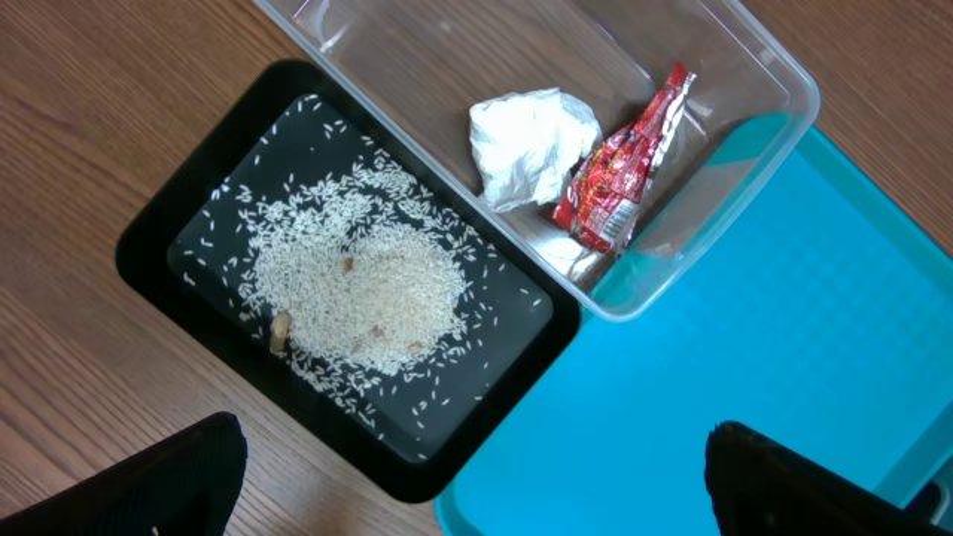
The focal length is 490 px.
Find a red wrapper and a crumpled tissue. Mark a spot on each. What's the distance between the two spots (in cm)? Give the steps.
Red wrapper: at (629, 157), depth ≈ 33.2 cm
Crumpled tissue: at (523, 142), depth ≈ 31.8 cm
Offset across the image ≈ 7.4 cm
Depth offset = 33.2 - 31.8 = 1.4 cm
Straight-line distance = √(offset across the image² + depth offset²) = √(7.4² + 1.4²) = 7.5 cm
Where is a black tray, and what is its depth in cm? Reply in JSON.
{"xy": [148, 256], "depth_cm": 33.3}
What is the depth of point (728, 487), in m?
0.088
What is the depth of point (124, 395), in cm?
35.2
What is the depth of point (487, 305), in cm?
36.4
